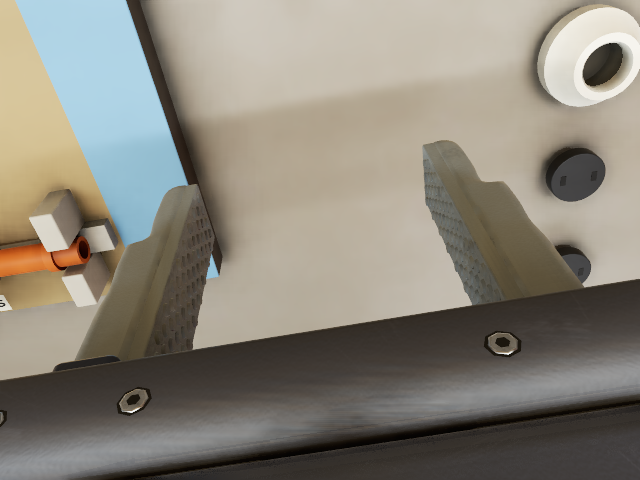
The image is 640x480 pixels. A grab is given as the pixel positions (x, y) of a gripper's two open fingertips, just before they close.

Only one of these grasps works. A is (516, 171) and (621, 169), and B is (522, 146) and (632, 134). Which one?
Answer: A

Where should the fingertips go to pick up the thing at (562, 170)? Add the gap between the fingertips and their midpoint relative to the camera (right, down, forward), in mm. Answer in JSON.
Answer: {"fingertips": [[533, 199], [607, 136]], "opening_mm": 54, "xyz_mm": [151, -43, 321]}

